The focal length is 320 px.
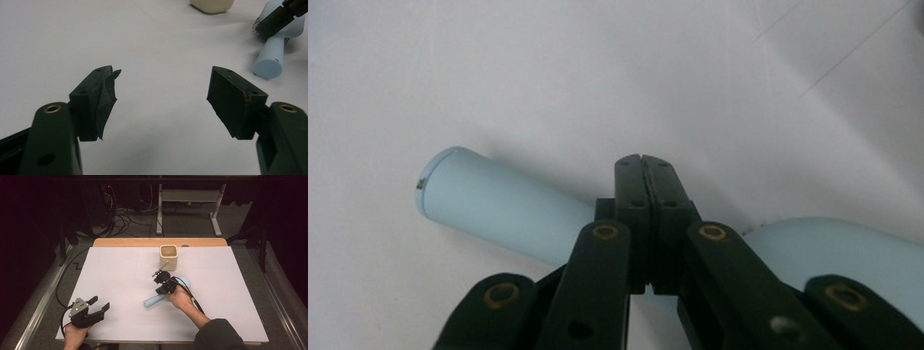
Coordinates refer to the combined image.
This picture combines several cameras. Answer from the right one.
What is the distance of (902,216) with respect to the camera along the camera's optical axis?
123 mm

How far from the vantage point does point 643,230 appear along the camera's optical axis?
0.08 meters

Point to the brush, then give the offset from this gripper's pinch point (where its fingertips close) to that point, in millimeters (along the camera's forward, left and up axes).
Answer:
[504,209], offset (11, 52, -7)

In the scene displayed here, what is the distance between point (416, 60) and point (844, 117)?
0.19m

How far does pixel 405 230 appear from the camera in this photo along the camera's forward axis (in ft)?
0.46

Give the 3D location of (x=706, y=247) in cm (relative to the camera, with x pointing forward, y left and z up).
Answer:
(6.7, -1.9, -1.5)

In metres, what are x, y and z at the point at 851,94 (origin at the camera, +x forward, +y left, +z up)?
(0.130, -0.098, 0.033)

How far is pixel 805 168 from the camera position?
12.9cm

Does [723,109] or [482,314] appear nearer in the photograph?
[482,314]

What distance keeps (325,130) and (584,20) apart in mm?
134

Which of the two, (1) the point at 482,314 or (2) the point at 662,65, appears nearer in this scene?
(1) the point at 482,314

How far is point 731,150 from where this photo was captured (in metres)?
0.13

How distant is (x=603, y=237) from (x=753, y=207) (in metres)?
0.08

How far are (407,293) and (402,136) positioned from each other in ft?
0.23

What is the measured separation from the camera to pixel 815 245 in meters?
0.11

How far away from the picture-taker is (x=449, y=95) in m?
0.15

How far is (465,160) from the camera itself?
0.13m

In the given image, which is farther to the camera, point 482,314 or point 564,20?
point 564,20
